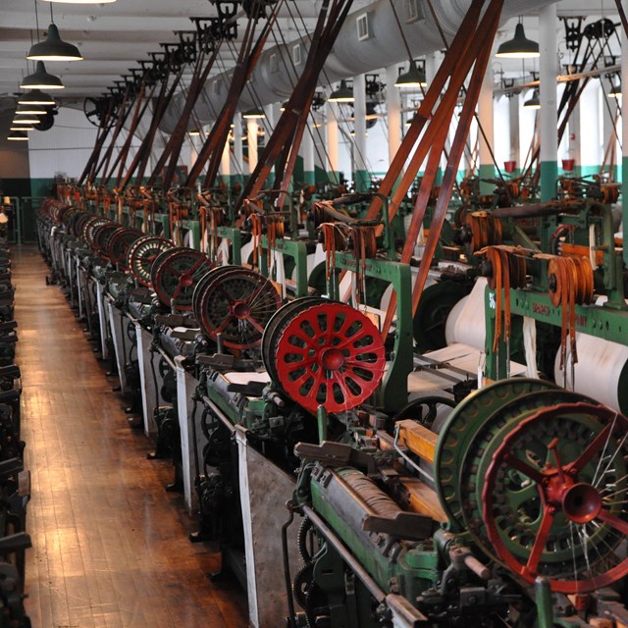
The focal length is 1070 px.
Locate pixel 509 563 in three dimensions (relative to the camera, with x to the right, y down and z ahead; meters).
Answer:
(0.43, 0.55, 2.35)

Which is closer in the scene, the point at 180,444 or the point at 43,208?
the point at 180,444

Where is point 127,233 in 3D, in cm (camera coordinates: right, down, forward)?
(-197, -85, 1125)

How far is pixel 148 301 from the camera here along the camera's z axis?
7.98 m

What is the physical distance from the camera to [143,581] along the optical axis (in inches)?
209

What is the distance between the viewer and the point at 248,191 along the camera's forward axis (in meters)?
9.16

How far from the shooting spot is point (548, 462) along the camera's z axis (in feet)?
7.71

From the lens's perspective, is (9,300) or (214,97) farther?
(214,97)

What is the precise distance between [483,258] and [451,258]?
4.00 meters

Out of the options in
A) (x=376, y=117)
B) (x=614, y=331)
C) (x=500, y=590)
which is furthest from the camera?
(x=376, y=117)

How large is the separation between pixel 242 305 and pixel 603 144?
20.4 meters

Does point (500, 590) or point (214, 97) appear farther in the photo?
point (214, 97)

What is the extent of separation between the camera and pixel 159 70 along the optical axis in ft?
55.7

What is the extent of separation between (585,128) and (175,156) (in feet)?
56.7

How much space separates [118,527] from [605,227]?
3.45 meters

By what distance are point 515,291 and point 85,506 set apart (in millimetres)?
3584

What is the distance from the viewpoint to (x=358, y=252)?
4.94 metres

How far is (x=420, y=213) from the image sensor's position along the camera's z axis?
6.10m

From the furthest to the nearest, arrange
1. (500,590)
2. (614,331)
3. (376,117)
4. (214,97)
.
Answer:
1. (376,117)
2. (214,97)
3. (614,331)
4. (500,590)

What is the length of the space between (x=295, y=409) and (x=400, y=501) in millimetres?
1151

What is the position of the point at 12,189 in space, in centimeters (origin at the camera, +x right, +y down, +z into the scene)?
(-907, -373, 3209)

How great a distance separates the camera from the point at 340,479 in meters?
3.42

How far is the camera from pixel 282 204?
8.50 m
